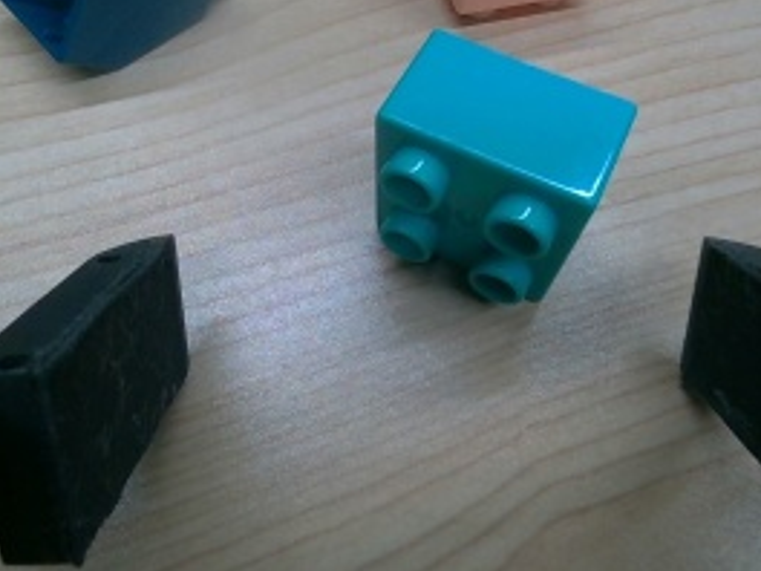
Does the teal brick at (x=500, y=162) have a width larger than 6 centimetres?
No.
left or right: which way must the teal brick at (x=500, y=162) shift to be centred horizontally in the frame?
Left.
